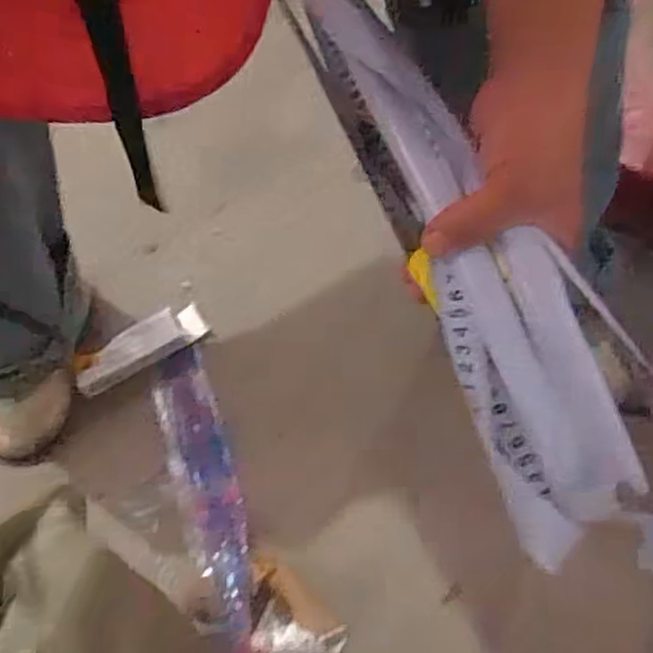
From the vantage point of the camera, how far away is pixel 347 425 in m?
0.733

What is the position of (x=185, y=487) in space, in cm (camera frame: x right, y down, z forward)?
(-13.8, 15.8, 69.7)

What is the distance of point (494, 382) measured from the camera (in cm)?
33.7

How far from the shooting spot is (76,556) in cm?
45.3

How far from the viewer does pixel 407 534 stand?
640 millimetres

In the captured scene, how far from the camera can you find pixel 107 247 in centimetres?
84.6

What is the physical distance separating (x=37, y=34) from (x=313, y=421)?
17.42 inches

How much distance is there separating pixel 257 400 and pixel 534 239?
0.482 m

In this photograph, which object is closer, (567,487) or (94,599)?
(567,487)

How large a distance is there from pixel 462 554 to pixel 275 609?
170 millimetres

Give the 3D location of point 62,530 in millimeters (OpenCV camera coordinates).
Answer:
(-165, 128, 448)

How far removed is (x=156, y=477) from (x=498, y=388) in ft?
1.518

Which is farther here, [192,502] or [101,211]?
[101,211]

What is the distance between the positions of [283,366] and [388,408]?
0.457ft

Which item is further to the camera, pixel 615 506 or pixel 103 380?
pixel 103 380

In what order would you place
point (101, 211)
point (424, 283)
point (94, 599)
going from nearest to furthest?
point (424, 283) < point (94, 599) < point (101, 211)

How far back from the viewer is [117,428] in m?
0.735

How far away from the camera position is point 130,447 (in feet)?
2.377

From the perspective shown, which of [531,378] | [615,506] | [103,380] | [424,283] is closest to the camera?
[615,506]

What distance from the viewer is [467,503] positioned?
635 mm

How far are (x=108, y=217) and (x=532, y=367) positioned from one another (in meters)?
0.648

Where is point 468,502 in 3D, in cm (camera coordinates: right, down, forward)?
(13.0, 16.1, 63.5)

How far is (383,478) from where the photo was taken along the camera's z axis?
2.235ft
